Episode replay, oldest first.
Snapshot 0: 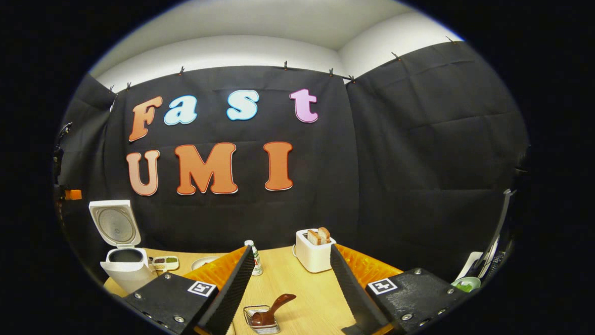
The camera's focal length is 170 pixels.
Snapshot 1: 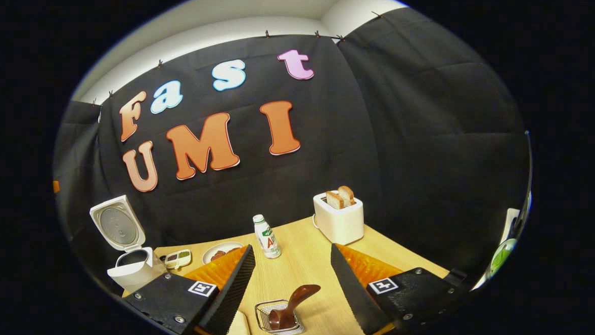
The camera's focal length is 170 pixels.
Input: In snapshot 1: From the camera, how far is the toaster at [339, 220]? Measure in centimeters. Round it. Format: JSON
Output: {"estimate_cm": 46}
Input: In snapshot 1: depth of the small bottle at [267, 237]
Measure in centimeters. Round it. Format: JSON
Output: {"estimate_cm": 47}
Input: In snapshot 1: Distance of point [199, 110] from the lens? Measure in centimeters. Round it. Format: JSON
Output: {"estimate_cm": 69}
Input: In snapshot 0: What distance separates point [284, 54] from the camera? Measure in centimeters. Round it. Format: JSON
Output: {"estimate_cm": 140}
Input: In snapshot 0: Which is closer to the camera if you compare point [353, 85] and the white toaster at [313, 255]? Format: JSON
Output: {"estimate": "white toaster at [313, 255]"}
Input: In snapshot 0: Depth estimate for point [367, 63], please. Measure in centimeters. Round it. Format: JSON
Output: {"estimate_cm": 136}
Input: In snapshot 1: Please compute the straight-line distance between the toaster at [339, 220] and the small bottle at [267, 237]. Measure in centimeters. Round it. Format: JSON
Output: {"estimate_cm": 24}
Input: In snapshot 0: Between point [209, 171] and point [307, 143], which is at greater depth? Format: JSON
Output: {"estimate": "point [307, 143]"}
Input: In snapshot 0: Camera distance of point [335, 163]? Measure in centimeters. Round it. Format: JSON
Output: {"estimate_cm": 104}
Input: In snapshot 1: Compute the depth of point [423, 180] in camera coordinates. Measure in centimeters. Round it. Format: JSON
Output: {"estimate_cm": 64}
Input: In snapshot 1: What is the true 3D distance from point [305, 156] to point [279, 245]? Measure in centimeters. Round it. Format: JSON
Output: {"estimate_cm": 51}
